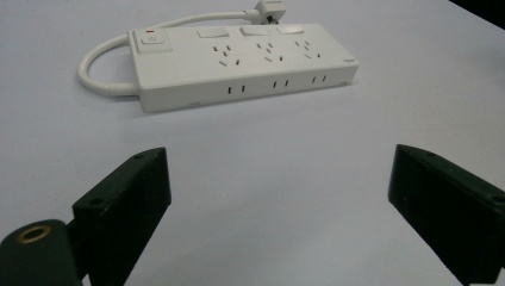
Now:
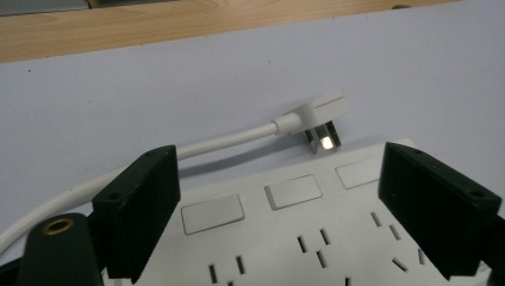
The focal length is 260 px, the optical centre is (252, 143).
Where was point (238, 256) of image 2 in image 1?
[227, 45]
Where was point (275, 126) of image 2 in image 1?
[245, 13]
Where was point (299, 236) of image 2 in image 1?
[257, 43]
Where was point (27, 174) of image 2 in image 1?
[104, 31]
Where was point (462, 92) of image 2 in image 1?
[360, 24]
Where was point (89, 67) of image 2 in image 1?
out of view
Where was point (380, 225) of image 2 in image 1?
[299, 45]
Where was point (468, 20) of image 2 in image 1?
out of view
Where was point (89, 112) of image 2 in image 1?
[133, 13]
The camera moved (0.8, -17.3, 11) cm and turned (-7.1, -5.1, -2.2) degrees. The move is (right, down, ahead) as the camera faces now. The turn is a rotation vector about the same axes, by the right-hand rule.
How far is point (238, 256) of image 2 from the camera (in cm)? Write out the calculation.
Match in image 1: (227, 45)
Lens distortion: small
Corrected for the turn = (227, 45) rotated by (7.1, 5.1, 2.2) degrees = (254, 6)
Disparity in y = 6 - 256 = -250 px
Pixels from centre = 6 - 143 = -137 px
Depth = (focal length × move down - pixels from centre × move ahead) / disparity = (260 × (-17.3) - (-137) × 11) / (-250) = (-4498 - (-1507)) / (-250) = -2991 / (-250) = 12.0 cm
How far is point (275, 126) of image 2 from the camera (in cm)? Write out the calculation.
Match in image 1: (245, 13)
Lens distortion: small
Corrected for the turn = (245, 13) rotated by (7.1, 5.1, 2.2) degrees = (275, -30)
Disparity in y = -30 - 126 = -156 px
Pixels from centre = -30 - 143 = -173 px
Depth = (focal length × move down - pixels from centre × move ahead) / disparity = (260 × (-17.3) - (-173) × 11) / (-156) = (-4498 - (-1903)) / (-156) = -2595 / (-156) = 16.6 cm
